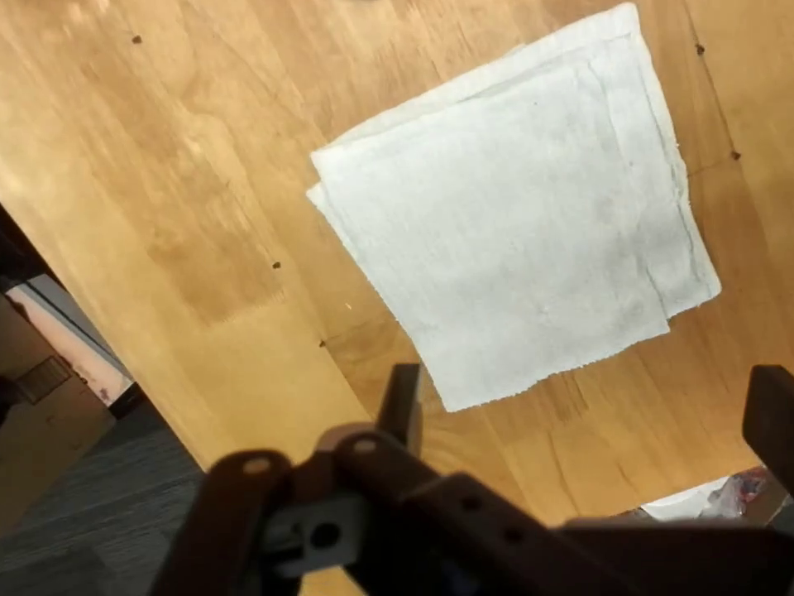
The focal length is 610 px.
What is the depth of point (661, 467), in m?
0.465
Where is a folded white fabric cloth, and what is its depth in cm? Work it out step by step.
Location: (511, 215)
Edges: (369, 282), (679, 153)
Apparent span = sqrt((679 - 369)^2 + (282 - 153)^2) = 336 px
True span: about 21.9 cm
Depth = focal length * true span / apparent span = 610 * 21.9 / 336 = 39.8 cm
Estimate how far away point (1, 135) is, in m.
0.399
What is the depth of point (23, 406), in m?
0.793
